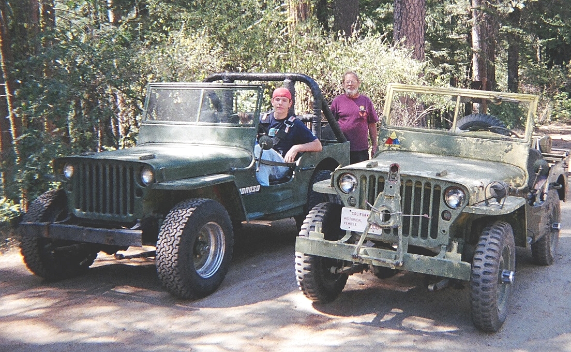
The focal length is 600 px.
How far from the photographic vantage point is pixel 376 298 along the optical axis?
17.9ft

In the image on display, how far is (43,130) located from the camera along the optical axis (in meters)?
8.56

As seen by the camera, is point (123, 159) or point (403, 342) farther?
point (123, 159)

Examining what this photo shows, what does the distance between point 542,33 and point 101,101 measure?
61.8 feet

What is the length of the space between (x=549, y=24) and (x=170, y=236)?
798 inches

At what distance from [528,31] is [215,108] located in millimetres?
15649

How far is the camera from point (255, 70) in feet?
40.6

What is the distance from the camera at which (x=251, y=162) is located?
639 centimetres

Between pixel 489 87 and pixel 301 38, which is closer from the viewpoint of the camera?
pixel 301 38

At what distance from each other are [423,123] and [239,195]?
209cm

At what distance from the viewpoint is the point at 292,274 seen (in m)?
6.13

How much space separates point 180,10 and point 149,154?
8655 millimetres

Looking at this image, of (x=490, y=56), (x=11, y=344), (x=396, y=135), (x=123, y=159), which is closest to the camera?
(x=11, y=344)

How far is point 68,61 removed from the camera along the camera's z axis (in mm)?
8539

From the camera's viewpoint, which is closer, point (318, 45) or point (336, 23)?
point (318, 45)

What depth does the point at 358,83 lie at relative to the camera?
794 centimetres

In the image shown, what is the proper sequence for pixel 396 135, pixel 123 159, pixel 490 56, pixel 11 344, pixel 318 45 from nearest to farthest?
pixel 11 344 < pixel 123 159 < pixel 396 135 < pixel 318 45 < pixel 490 56

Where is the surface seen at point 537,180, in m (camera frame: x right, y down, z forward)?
(2.54, 0.05, 6.08)

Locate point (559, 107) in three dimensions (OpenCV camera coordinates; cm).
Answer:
(1206, -302, 2656)

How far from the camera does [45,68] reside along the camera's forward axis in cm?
845

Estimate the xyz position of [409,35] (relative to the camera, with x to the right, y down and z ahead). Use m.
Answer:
(2.61, -2.94, 12.64)

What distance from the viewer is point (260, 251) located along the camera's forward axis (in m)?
7.11

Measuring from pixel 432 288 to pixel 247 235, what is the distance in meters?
3.62
